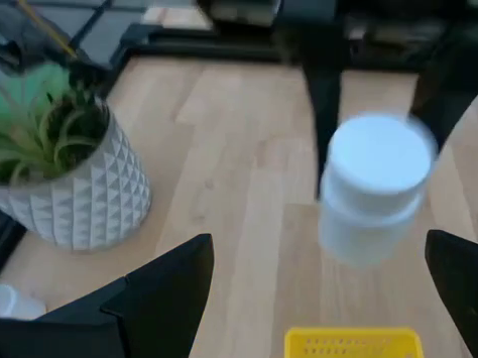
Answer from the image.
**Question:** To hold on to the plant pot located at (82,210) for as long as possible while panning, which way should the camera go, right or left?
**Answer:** left

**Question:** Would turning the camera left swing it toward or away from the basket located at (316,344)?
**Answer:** away from

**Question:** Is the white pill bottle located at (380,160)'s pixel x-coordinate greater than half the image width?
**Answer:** yes

